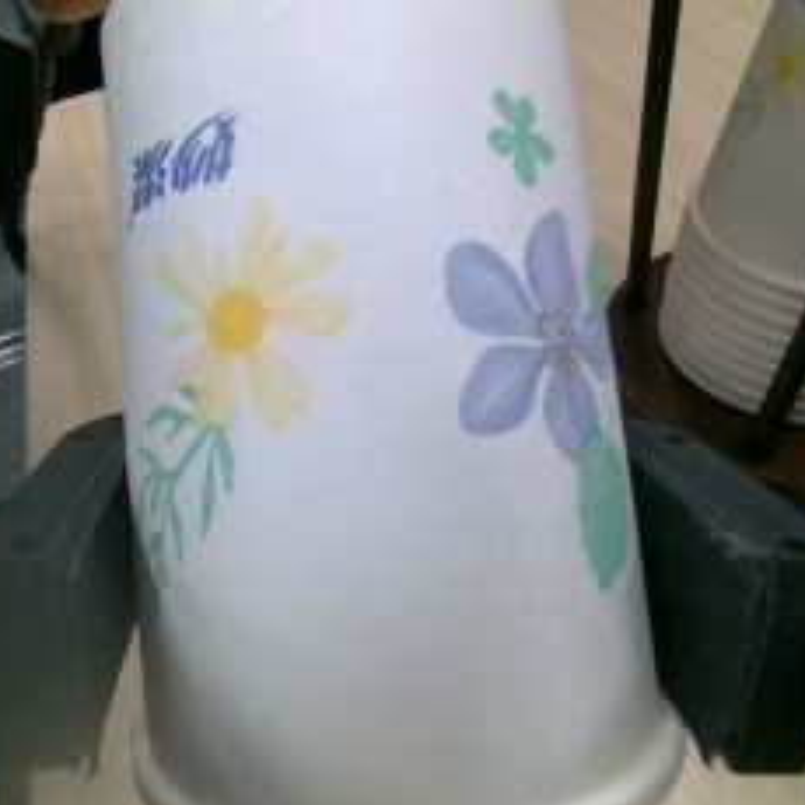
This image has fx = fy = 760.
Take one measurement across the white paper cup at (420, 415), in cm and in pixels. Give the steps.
Real span ~ 4.3 cm
Opposite edges: (127, 428), (616, 407)
Apparent span = sqrt((616 - 127)**2 + (428 - 407)**2) = 489 px
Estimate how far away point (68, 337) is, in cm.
29.9
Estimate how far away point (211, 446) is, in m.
0.06
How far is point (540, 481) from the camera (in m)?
0.06
